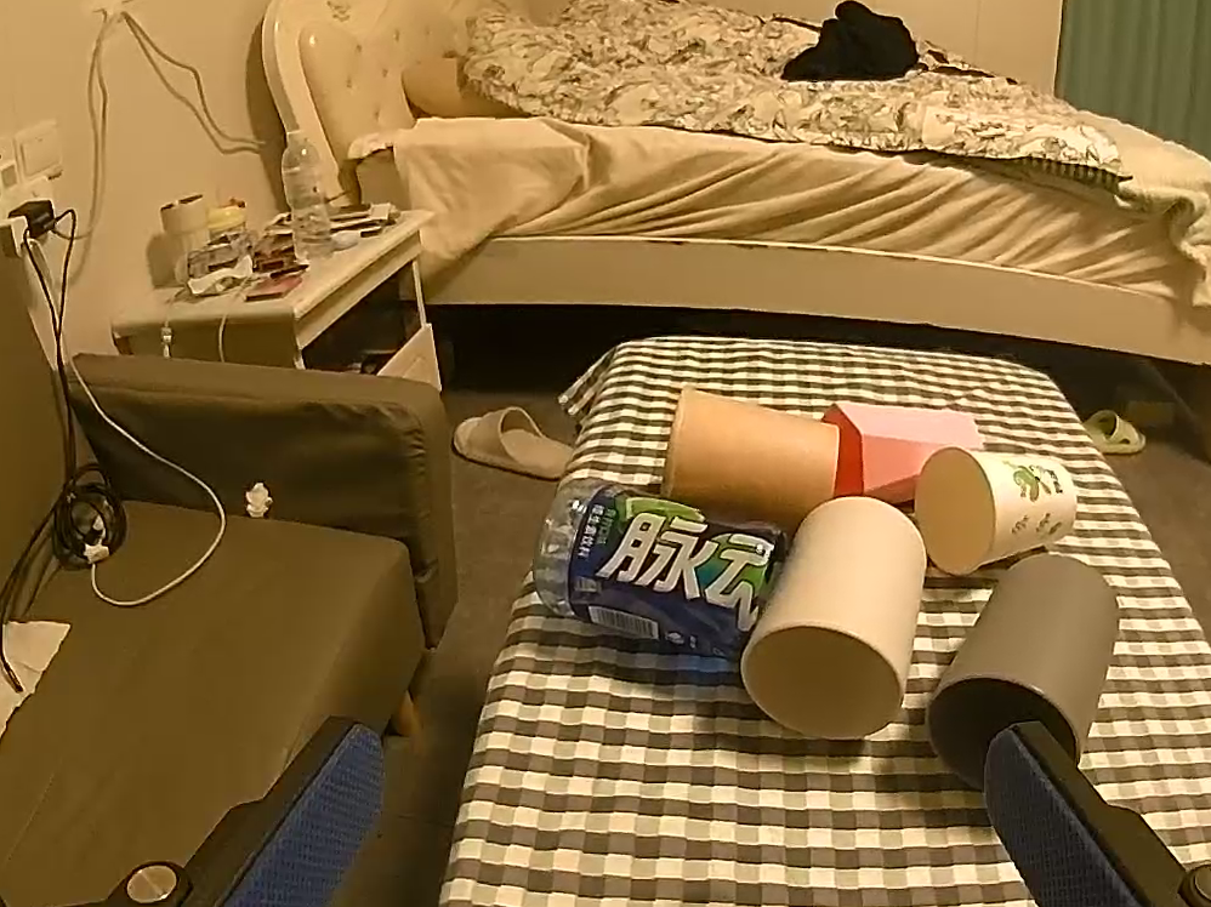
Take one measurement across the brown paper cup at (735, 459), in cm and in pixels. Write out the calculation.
Real size ≈ 8.7 cm
Endpoints: (668, 443), (832, 483)
Size in pixels = √((832 − 668)² + (483 − 443)²) = 169 px
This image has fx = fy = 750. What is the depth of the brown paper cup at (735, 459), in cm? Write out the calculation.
Distance from the camera = focal length × real size ÷ size in pixels = 750 × 8.7 ÷ 169 = 38.6 cm
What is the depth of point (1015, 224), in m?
1.246
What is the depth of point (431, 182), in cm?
130.5
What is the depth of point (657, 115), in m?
1.340
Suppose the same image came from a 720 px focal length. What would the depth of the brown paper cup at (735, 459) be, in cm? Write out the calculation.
Distance from the camera = focal length × real size ÷ size in pixels = 720 × 8.7 ÷ 169 = 37.1 cm
